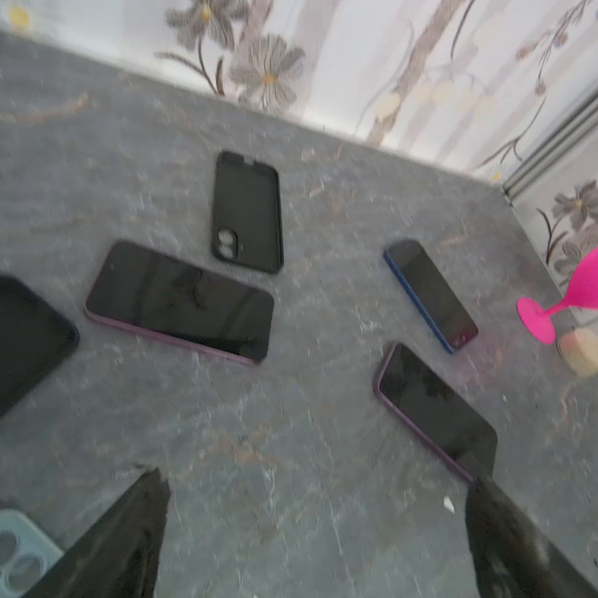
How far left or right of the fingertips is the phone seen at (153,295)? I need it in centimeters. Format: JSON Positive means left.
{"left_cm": 12.9}
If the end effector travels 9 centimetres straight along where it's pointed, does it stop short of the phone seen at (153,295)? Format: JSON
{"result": true}
